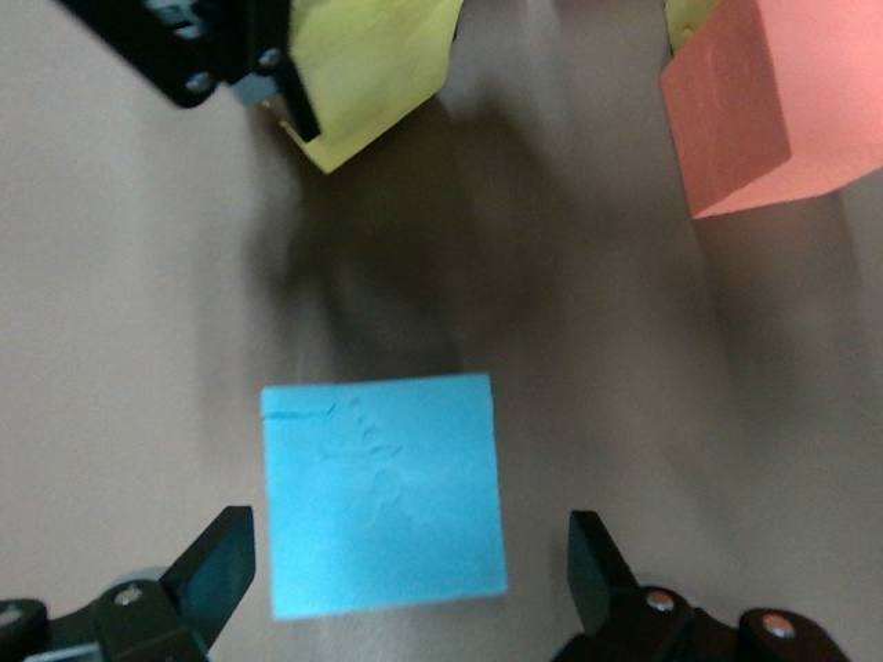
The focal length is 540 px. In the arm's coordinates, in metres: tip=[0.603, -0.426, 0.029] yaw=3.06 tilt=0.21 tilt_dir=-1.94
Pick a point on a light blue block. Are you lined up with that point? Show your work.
Light blue block: pixel (380, 498)
Where the gripper would land: (412, 538)
Gap right in the image ≈ -0.007 m
Gap up in the image ≈ 0.017 m
Image right, in the arm's axes = (cos(yaw), sin(yaw)) = (cos(3.06), sin(3.06)) = (-0.997, 0.082)
Image up, in the arm's axes = (-sin(yaw), cos(yaw)) = (-0.082, -0.997)
Move = gap right × image right + gap up × image up = -0.007 × (-0.997, 0.082) + 0.017 × (-0.082, -0.997) = (0.006, -0.018) m
Goal = tip + move = (0.603, -0.426) + (0.006, -0.018) = (0.609, -0.444) m
Distance to move = √(0.006² + (-0.018)²) = 0.019 m
Lined up (within 0.02 m)? 0.019 < 0.02, so yes
